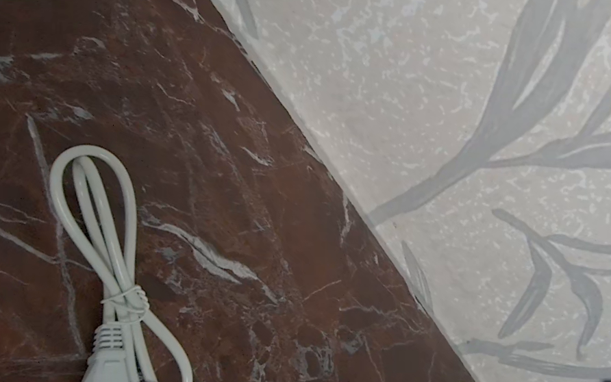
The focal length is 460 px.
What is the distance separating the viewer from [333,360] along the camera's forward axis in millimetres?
421

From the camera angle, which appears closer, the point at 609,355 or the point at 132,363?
the point at 132,363

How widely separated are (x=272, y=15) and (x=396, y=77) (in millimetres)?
153

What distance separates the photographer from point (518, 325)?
55.6cm

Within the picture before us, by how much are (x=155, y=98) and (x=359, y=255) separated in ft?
0.820

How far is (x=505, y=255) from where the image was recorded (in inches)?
20.50

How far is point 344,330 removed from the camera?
443 millimetres

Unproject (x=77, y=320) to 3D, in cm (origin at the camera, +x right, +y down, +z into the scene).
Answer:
(-12.7, 6.8, 29.8)

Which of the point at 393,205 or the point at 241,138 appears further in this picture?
the point at 393,205

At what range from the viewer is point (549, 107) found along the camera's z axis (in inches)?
16.83

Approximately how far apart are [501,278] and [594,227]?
0.123 m

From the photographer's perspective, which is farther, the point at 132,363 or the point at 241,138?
the point at 241,138

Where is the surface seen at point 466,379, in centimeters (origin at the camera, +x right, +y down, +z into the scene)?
(19.9, 21.3, 55.7)

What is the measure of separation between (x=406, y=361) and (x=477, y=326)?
0.477 ft

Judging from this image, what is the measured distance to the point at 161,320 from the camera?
0.331 meters

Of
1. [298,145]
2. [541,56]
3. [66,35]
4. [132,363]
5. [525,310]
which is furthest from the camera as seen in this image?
[525,310]

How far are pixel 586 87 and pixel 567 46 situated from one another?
0.143 feet

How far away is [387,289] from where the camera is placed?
1.690 ft

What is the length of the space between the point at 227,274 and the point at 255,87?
0.636 ft

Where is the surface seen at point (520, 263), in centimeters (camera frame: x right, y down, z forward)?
(25.4, 8.0, 51.8)

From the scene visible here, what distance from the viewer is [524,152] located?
1.504ft

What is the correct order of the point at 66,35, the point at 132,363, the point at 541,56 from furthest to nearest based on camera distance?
the point at 541,56 → the point at 66,35 → the point at 132,363

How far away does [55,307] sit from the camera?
29.3 centimetres
